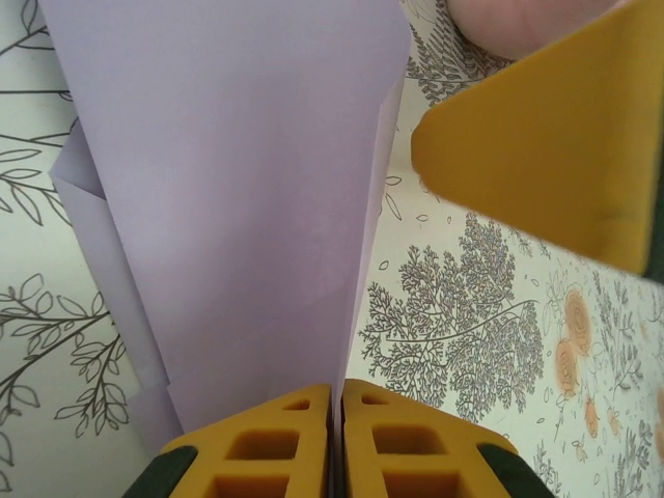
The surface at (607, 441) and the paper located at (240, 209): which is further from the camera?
surface at (607, 441)
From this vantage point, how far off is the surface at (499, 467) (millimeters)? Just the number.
57
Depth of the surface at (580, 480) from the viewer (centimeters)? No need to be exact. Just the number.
21
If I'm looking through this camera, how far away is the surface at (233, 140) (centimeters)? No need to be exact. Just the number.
11
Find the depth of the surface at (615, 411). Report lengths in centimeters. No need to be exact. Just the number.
26
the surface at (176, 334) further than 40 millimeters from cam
yes
